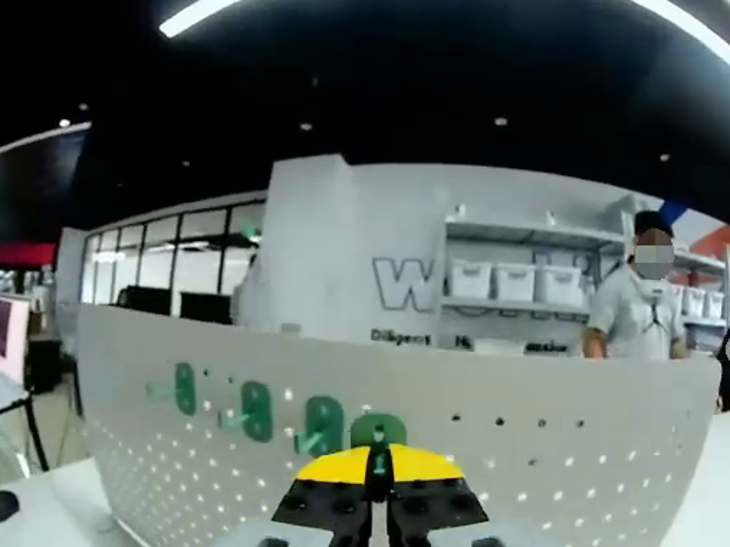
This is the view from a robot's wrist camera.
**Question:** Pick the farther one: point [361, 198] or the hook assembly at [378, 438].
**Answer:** point [361, 198]

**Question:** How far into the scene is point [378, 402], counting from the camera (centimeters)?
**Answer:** approx. 16.4 cm

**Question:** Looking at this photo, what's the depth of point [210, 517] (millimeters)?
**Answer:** approx. 189 mm

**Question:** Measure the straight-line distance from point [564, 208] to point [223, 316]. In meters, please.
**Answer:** approx. 3.567 m

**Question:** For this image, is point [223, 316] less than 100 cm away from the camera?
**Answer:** nope

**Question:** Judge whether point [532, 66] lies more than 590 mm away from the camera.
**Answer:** yep

